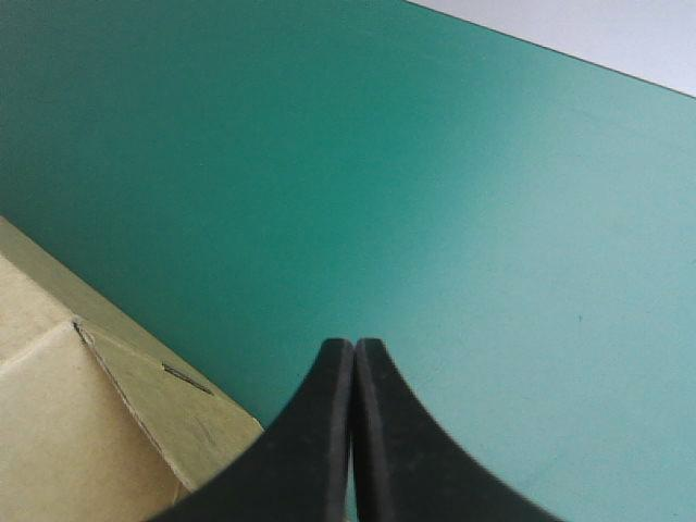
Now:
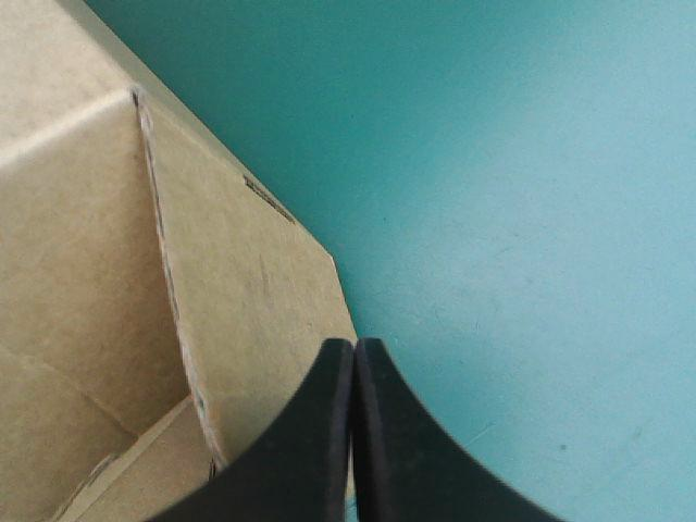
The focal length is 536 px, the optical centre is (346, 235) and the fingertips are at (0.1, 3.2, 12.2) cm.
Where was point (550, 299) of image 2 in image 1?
[458, 429]
